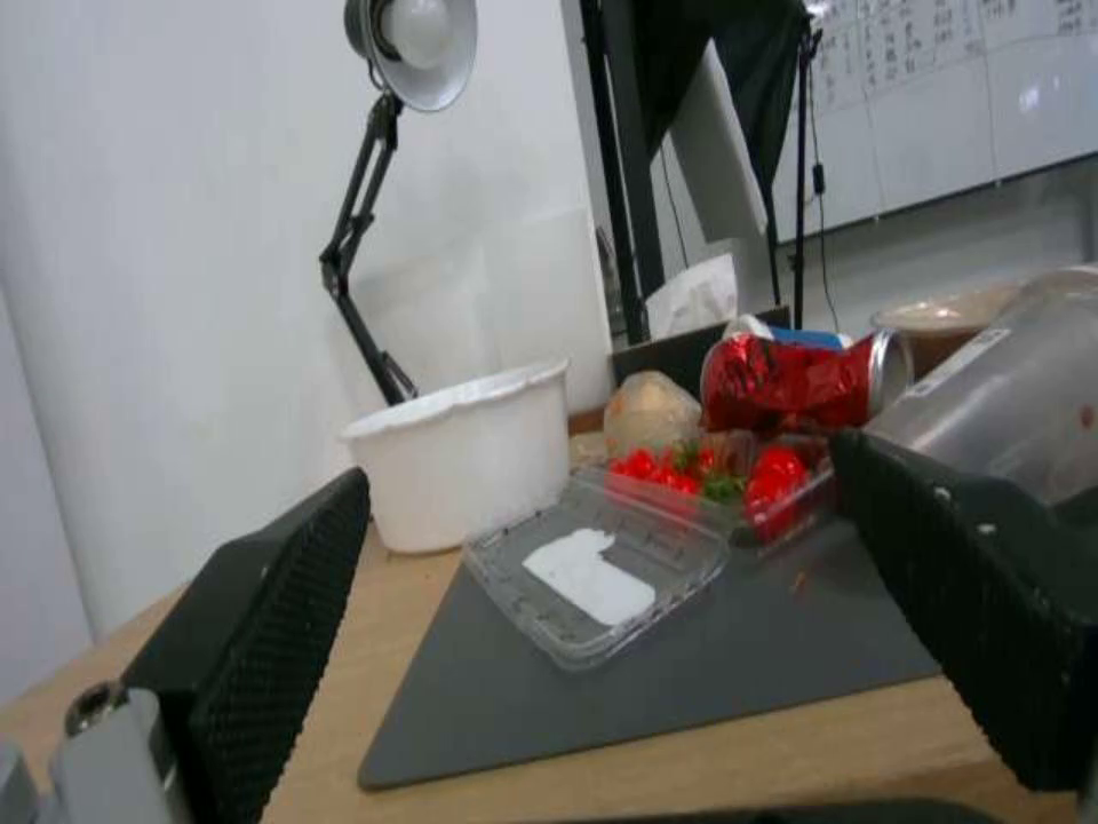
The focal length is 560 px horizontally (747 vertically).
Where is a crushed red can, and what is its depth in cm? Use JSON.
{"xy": [764, 385], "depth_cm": 39.9}
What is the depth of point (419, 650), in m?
0.331
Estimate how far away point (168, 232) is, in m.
0.865
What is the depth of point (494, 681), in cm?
28.3
